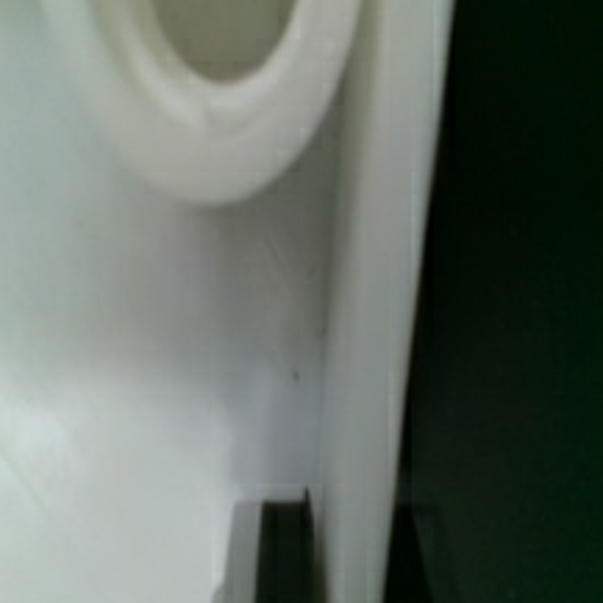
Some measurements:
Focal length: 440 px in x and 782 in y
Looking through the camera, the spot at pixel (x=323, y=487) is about 7.2 centimeters away.
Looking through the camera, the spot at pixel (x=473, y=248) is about 6.6 centimeters away.
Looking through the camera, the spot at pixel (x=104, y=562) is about 7.3 centimeters away.
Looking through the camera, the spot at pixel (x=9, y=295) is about 8.1 centimeters away.
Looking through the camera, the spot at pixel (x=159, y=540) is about 7.4 centimeters away.
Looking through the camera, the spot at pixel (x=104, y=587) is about 7.5 centimeters away.
